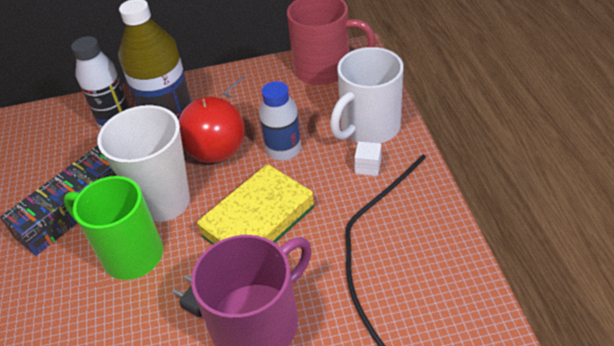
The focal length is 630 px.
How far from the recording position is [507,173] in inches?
66.37

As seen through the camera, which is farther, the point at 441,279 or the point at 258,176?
the point at 258,176

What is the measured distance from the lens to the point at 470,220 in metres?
0.678

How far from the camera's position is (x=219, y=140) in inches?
28.39

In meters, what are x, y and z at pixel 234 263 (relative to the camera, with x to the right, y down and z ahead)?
(-0.070, 0.087, 0.607)

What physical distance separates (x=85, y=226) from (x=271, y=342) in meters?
0.209

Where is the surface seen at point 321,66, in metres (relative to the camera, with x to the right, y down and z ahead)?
(0.019, -0.139, 0.832)

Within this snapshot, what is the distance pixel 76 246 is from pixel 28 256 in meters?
0.053

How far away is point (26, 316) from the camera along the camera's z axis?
25.13 inches

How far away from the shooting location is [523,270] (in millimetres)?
1476

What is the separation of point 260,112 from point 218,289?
0.216 meters

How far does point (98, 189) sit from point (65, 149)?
0.194m

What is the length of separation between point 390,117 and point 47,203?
0.400m

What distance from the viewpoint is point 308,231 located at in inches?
26.97

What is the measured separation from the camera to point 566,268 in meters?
1.470

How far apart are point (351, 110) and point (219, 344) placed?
12.30 inches

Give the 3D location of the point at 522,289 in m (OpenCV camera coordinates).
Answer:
(0.493, 0.267, 1.440)

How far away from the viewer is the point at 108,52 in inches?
47.91

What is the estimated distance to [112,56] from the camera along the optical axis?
4.017 feet
